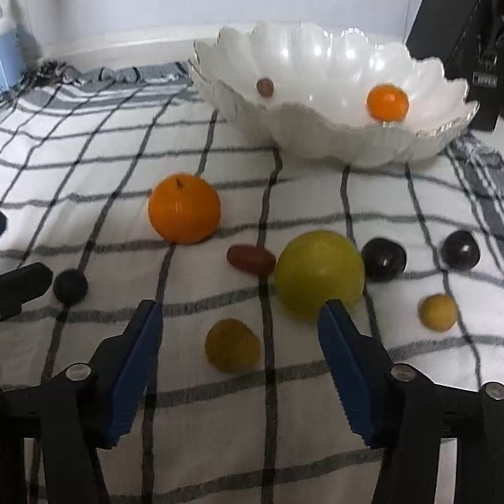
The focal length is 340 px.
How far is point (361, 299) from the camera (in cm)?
18.4
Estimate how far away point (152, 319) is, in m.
0.102
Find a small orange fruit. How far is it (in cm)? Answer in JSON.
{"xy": [387, 102], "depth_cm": 30.7}
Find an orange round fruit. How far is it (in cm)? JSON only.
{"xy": [185, 204], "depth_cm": 19.9}
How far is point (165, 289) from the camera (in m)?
0.191
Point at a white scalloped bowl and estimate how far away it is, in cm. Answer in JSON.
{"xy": [322, 74], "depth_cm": 39.4}
